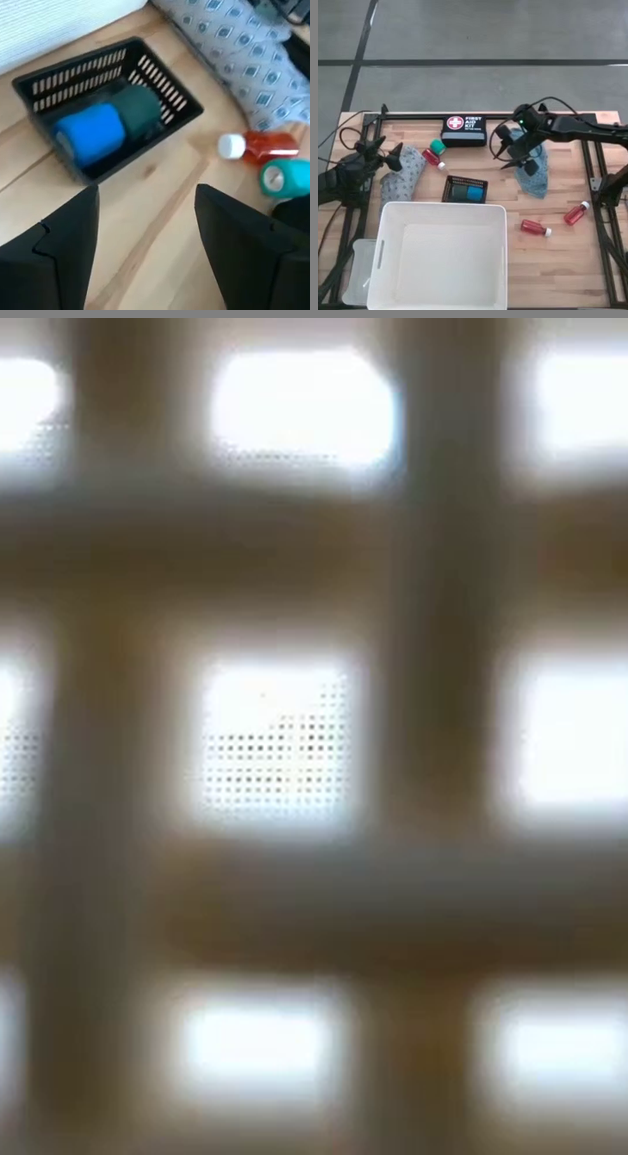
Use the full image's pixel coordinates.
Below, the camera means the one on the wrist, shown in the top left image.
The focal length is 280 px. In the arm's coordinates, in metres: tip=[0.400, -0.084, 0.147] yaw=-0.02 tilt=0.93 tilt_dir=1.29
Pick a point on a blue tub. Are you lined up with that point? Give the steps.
Blue tub: at (89, 133)
Going straight down, the gripper lands at: (79, 262)
Gap right in the image ≈ -0.009 m (measured in the arm's xy plane; from this camera angle, the point appears right of the landing spot)
Gap up in the image ≈ 0.097 m
Image right, in the arm's axes = (cos(yaw), sin(yaw)) = (cos(-0.02), sin(-0.02)) = (1.000, -0.020)
Image up, in the arm's axes = (-sin(yaw), cos(yaw)) = (0.020, 1.000)
Move = gap right · image right + gap up · image up = -0.009 · (1.000, -0.020) + 0.097 · (0.020, 1.000) = (-0.007, 0.097) m
New position = tip + move = (0.400, -0.084) + (-0.007, 0.097) = (0.393, 0.013) m
Distance to move = √((-0.007)² + 0.097²) = 0.097 m
Lined up (within 0.02 m)? 0.097 ≥ 0.02, so no
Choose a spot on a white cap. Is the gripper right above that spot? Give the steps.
White cap: at (231, 146)
Going straight down, the gripper lands at: (79, 262)
Gap right in the image ≈ 0.157 m
Gap up in the image ≈ 0.129 m
Image right, in the arm's axes = (cos(yaw), sin(yaw)) = (cos(-0.02), sin(-0.02)) = (1.000, -0.020)
Image up, in the arm's axes = (-sin(yaw), cos(yaw)) = (0.020, 1.000)
Move = gap right · image right + gap up · image up = 0.157 · (1.000, -0.020) + 0.129 · (0.020, 1.000) = (0.160, 0.126) m
New position = tip + move = (0.400, -0.084) + (0.160, 0.126) = (0.560, 0.042) m
Distance to move = √(0.160² + 0.126²) = 0.204 m
Lined up (within 0.02 m)? 0.204 ≥ 0.02, so no
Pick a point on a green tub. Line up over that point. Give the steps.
Green tub: at (133, 112)
Going straight down, the gripper lands at: (79, 262)
Gap right in the image ≈ 0.030 m
Gap up in the image ≈ 0.132 m
Image right, in the arm's axes = (cos(yaw), sin(yaw)) = (cos(-0.02), sin(-0.02)) = (1.000, -0.020)
Image up, in the arm's axes = (-sin(yaw), cos(yaw)) = (0.020, 1.000)
Move = gap right · image right + gap up · image up = 0.030 · (1.000, -0.020) + 0.132 · (0.020, 1.000) = (0.033, 0.131) m
New position = tip + move = (0.400, -0.084) + (0.033, 0.131) = (0.433, 0.047) m
Distance to move = √(0.033² + 0.131²) = 0.135 m
Lined up before moving (within 0.02 m)? 0.135 ≥ 0.02, so no
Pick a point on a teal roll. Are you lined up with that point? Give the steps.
Teal roll: at (292, 178)
Going straight down, the gripper lands at: (79, 262)
Gap right in the image ≈ 0.217 m
Gap up in the image ≈ 0.091 m
Image right, in the arm's axes = (cos(yaw), sin(yaw)) = (cos(-0.02), sin(-0.02)) = (1.000, -0.020)
Image up, in the arm's axes = (-sin(yaw), cos(yaw)) = (0.020, 1.000)
Move = gap right · image right + gap up · image up = 0.217 · (1.000, -0.020) + 0.091 · (0.020, 1.000) = (0.219, 0.087) m
New position = tip + move = (0.400, -0.084) + (0.219, 0.087) = (0.619, 0.003) m
Distance to move = √(0.219² + 0.087²) = 0.236 m
Lined up (within 0.02 m)? 0.236 ≥ 0.02, so no
